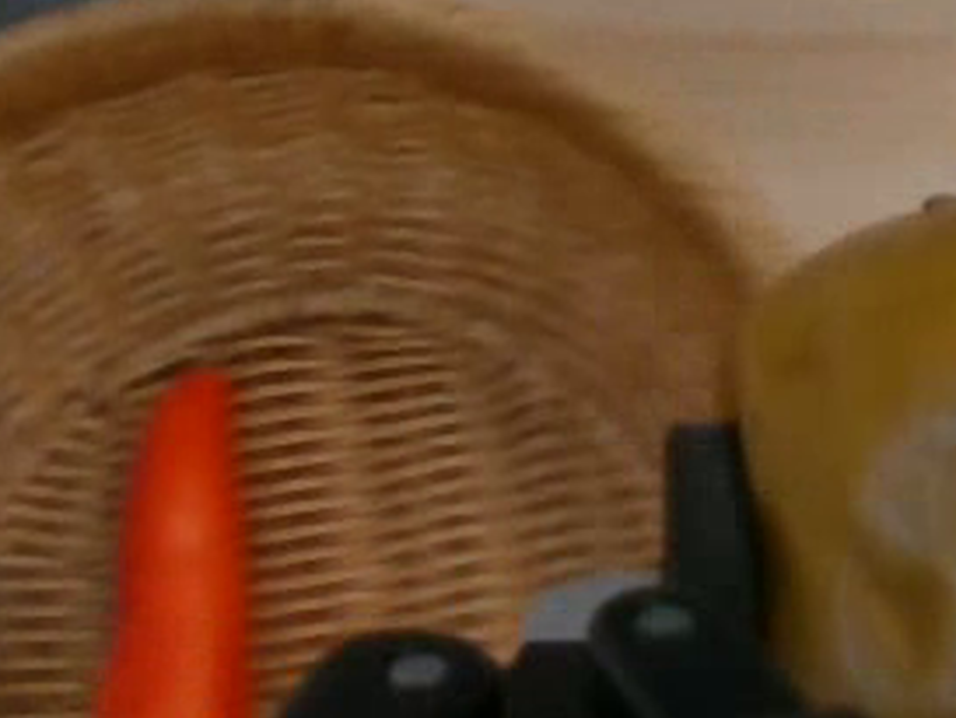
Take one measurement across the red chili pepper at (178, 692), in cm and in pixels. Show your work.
Real size ≈ 2.8 cm
Edge pixels: (103, 681), (252, 703)
Size in pixels = √((252 - 103)² + (703 - 681)²) = 151 px
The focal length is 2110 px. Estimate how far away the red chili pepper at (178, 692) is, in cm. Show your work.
Depth = focal length × real size / size in pixels = 2110 × 2.8 / 151 = 39.1 cm
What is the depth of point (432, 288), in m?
0.43
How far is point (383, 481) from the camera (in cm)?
42.7
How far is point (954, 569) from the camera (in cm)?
15.0
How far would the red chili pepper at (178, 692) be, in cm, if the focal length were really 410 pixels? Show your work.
Depth = focal length × real size / size in pixels = 410 × 2.8 / 151 = 7.6 cm
